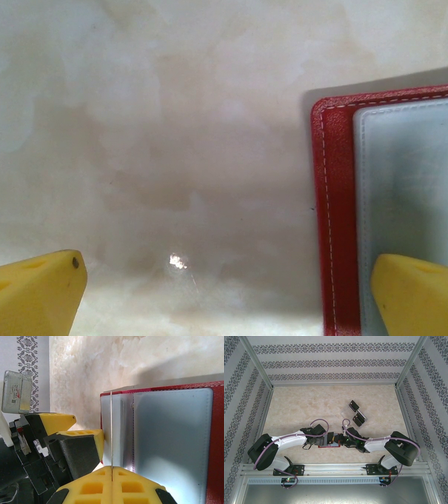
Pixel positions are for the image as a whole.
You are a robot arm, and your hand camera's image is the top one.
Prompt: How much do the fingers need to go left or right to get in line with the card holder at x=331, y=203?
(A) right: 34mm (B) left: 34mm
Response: (A)

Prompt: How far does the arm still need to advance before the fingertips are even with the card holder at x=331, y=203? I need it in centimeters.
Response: 1.2cm

